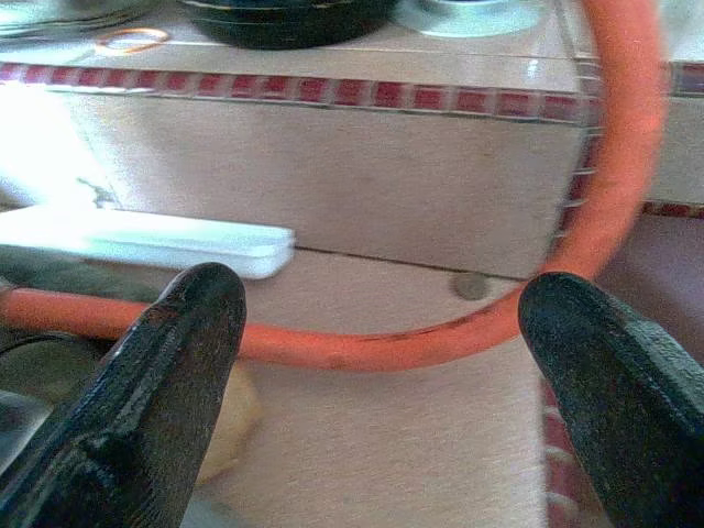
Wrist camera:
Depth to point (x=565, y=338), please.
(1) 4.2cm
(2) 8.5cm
2

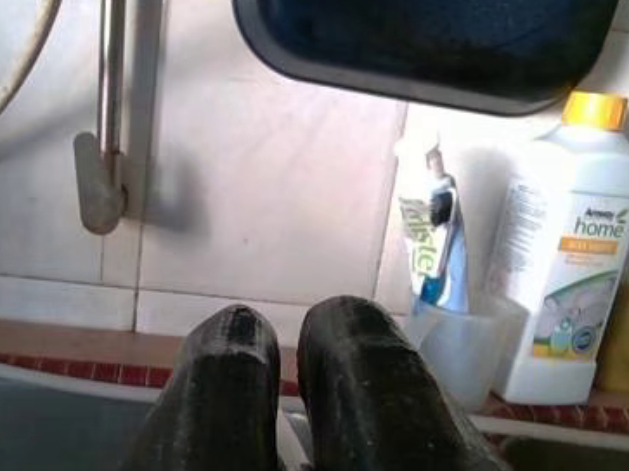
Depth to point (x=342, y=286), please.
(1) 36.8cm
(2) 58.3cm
2

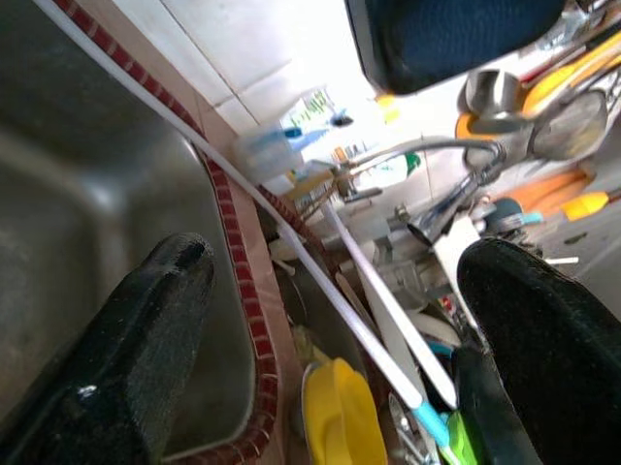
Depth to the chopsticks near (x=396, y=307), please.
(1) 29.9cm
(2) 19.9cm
2

